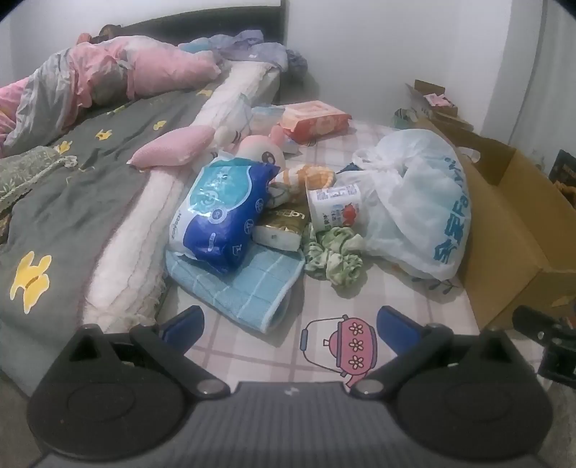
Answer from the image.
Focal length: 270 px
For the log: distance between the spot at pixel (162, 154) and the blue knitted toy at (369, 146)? No blue knitted toy in view, so I can't say.
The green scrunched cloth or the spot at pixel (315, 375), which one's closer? That's the spot at pixel (315, 375).
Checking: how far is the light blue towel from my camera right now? 25 cm.
